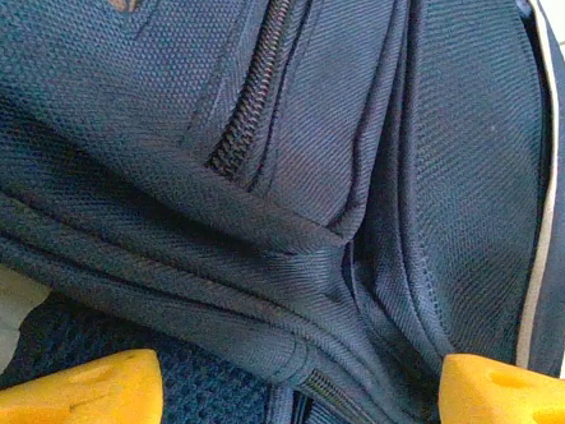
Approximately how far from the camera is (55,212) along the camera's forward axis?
79 mm

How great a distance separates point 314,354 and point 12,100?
2.96 inches

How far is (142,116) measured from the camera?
87mm

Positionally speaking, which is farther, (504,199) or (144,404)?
(504,199)

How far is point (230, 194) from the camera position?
9.2 centimetres

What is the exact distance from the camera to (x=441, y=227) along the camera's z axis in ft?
0.456

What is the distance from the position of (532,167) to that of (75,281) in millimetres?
176

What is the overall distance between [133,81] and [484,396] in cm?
7.6

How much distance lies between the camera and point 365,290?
4.86 inches

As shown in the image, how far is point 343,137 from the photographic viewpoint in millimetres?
120

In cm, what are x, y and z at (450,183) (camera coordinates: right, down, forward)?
(4.9, -0.8, 14.6)

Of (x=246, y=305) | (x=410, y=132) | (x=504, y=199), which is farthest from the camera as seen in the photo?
(x=504, y=199)

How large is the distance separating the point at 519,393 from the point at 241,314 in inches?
1.94

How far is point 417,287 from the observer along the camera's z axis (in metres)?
0.124

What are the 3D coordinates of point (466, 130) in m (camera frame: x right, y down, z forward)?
(0.059, -0.026, 0.160)

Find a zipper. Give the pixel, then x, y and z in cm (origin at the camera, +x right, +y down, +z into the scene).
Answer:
(269, 53), at (-0.3, -3.5, 10.9)

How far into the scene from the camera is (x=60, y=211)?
79mm

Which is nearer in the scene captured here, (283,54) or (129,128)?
(129,128)
